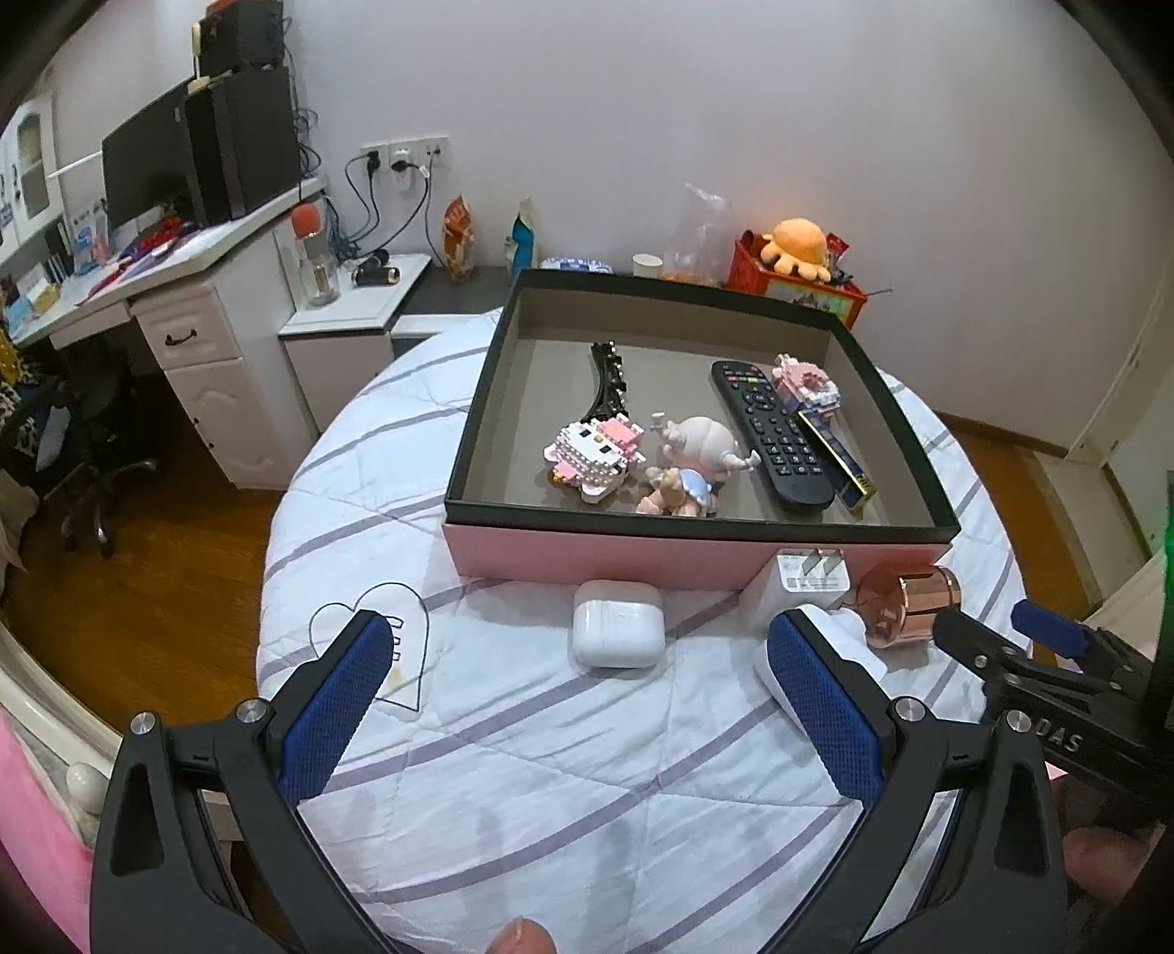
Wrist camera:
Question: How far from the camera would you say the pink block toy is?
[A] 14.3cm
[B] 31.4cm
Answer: B

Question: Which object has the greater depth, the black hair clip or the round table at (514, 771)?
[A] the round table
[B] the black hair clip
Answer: B

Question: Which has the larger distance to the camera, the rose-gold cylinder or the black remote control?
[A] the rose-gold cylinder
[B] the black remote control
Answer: B

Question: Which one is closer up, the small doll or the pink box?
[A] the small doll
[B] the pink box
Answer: B

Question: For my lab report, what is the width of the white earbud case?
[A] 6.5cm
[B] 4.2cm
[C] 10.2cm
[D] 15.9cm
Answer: B

